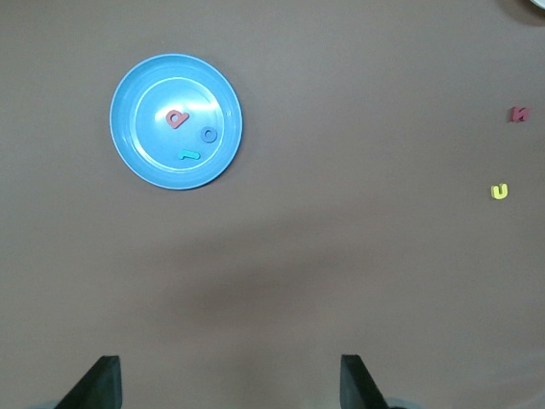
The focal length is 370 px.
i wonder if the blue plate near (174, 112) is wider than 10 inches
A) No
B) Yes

A

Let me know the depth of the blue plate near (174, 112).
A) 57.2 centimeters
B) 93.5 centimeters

A

